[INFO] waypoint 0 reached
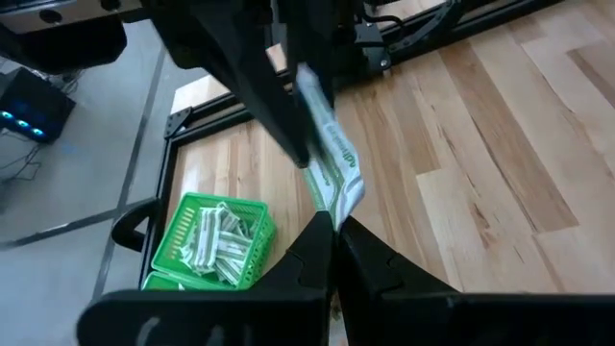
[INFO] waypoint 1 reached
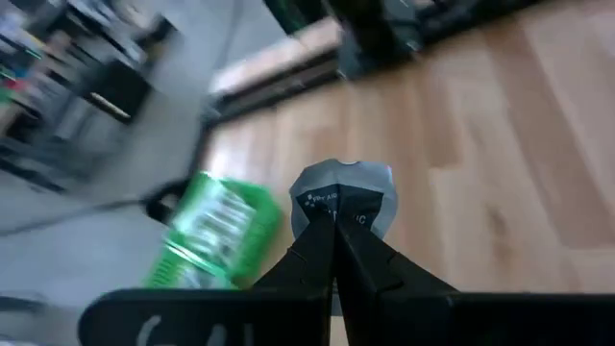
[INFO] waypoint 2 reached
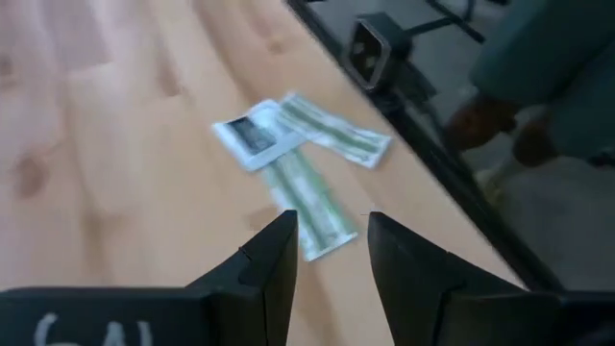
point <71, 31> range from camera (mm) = 290
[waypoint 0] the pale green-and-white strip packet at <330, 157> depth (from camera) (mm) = 97
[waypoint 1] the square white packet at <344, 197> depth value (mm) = 105
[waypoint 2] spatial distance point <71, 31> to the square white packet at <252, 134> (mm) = 216
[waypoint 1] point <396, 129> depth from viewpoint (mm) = 400
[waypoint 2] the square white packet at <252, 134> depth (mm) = 235
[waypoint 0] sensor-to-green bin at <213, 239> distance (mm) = 404
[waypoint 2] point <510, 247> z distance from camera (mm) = 200
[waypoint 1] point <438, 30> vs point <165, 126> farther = point <165, 126>
